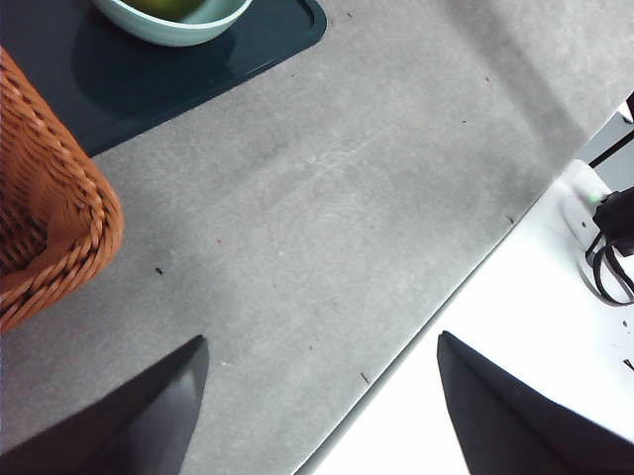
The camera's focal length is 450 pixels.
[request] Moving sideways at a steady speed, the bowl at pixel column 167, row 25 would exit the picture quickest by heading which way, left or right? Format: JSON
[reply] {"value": "left"}
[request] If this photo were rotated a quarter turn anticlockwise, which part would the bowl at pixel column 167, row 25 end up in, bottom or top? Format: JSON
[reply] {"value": "bottom"}
